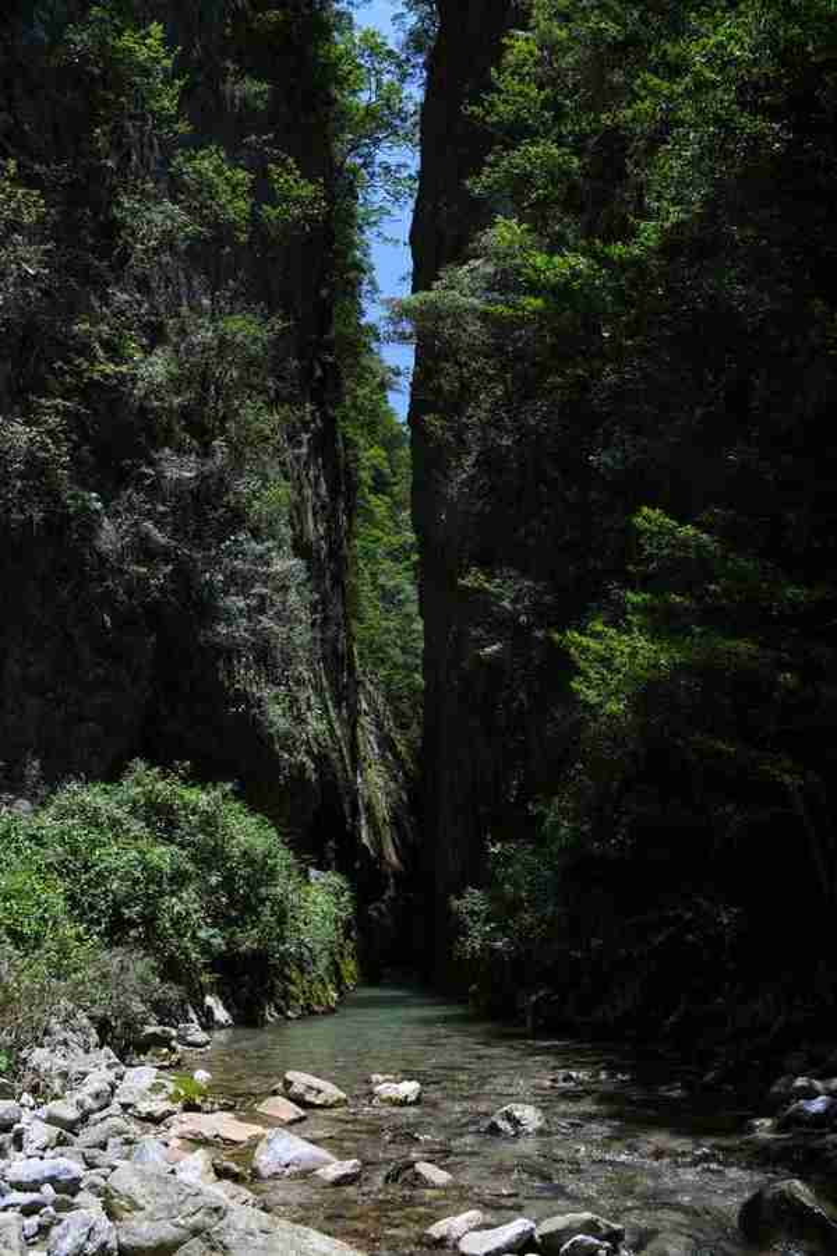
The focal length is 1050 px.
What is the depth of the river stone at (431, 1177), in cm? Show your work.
Edges: (406, 1168), (453, 1183)
Actual size ≈ 25.8 cm
Size in pixels = √((453 - 406)² + (1183 - 1168)²) = 49 px
Distance = focal length × actual size / size in pixels = 1050 × 25.8 / 49 = 552.9 cm
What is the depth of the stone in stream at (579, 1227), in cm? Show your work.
Edges: (534, 1236), (623, 1229)
Actual size ≈ 38.0 cm
Size in pixels = √((623 - 534)² + (1236 - 1229)²) = 89 px
Distance = focal length × actual size / size in pixels = 1050 × 38.0 / 89 = 448.3 cm
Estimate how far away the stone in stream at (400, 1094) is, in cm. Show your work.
Edges: (373, 1092), (422, 1092)
Actual size ≈ 35.2 cm
Size in pixels = 422 - 373 = 49 px
Distance = focal length × actual size / size in pixels = 1050 × 35.2 / 49 = 754.3 cm
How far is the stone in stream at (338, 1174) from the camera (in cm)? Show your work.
Edges: (314, 1175), (362, 1170)
Actual size ≈ 24.8 cm
Size in pixels = √((362 - 314)² + (1175 - 1170)²) = 48 px
Distance = focal length × actual size / size in pixels = 1050 × 24.8 / 48 = 542.5 cm
